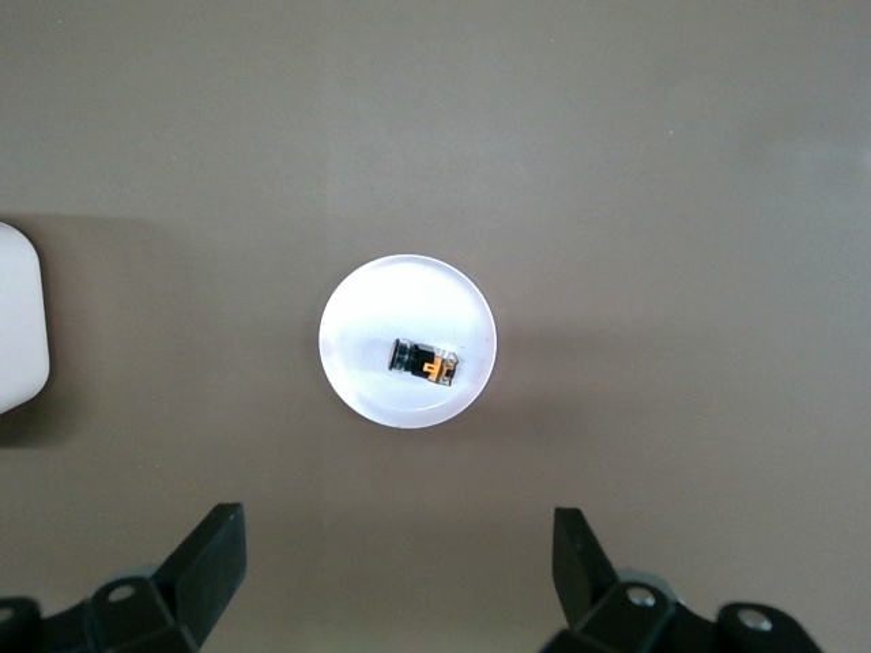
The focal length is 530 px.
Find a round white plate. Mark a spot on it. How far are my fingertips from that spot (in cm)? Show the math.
Where the fingertips would meet: pixel (404, 520), depth ≈ 16.4 cm
Round white plate: pixel (406, 295), depth ≈ 55.5 cm
Ahead = object depth − fingertip depth = 55.5 − 16.4 = 39.1 cm
Right of the fingertips ≈ -2.4 cm
Down from the fingertips ≈ -9.5 cm
Straight-line distance = √(ahead² + right² + down²) = √(39.1² + (-2.4)² + (-9.5)²) = 40.3 cm
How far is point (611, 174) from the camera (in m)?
0.532
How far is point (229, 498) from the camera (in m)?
0.603
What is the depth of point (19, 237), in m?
0.541
